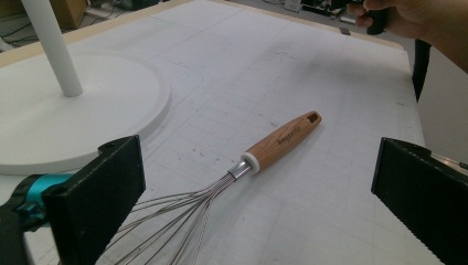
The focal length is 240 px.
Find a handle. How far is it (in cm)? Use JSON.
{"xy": [270, 149], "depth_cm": 21.2}
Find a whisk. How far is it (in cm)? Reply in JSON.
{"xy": [184, 229], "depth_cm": 17.5}
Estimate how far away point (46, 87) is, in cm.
26.5
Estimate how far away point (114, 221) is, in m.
0.074
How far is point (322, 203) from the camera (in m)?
0.203
